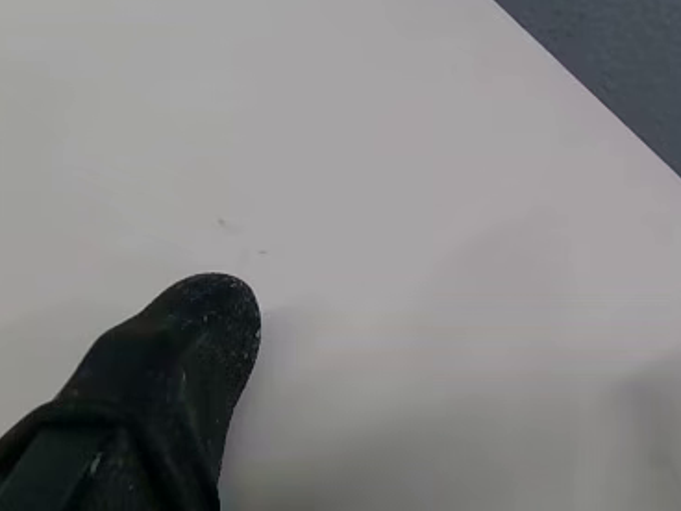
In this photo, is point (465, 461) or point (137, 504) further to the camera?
point (465, 461)

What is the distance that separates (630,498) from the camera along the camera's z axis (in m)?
0.111

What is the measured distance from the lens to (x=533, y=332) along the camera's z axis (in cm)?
13.5

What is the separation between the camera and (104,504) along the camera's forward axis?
0.063m

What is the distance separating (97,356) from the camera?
0.079 m

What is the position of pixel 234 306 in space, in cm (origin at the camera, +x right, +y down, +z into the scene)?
(-1.3, 0.6, 9.5)

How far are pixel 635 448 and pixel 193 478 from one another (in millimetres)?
78

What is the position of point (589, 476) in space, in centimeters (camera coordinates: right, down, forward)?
(4.0, 3.6, 11.4)

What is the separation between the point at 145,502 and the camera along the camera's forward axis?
0.070m

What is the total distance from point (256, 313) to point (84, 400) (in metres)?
0.038

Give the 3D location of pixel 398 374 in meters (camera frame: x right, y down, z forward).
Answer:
(0.010, 0.020, 0.121)

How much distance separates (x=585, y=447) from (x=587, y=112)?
0.135 m

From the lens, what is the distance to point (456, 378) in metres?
0.123

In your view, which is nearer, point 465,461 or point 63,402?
point 63,402

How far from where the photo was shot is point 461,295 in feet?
0.455

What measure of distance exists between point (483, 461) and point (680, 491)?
0.033 metres

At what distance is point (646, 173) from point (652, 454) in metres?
0.108

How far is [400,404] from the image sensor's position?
11.7 cm

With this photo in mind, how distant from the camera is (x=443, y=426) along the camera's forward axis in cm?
11.5
